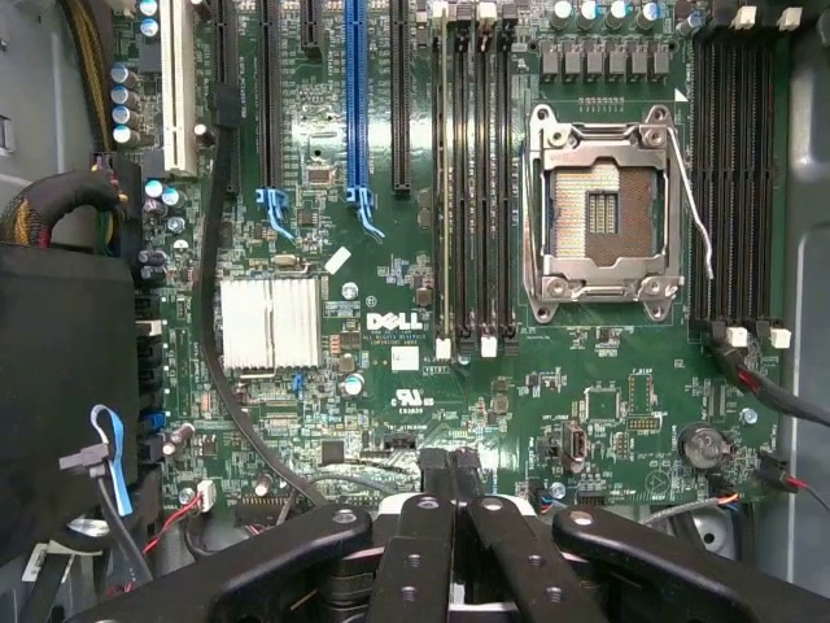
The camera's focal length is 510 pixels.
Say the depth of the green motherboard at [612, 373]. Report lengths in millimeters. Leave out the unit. 249
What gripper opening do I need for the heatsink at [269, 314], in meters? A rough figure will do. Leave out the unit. 0.04
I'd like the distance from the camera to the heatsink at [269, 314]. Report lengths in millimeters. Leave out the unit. 238
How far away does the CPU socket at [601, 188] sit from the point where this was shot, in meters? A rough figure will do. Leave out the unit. 0.24
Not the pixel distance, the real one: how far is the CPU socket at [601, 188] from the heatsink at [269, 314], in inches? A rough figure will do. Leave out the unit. 7
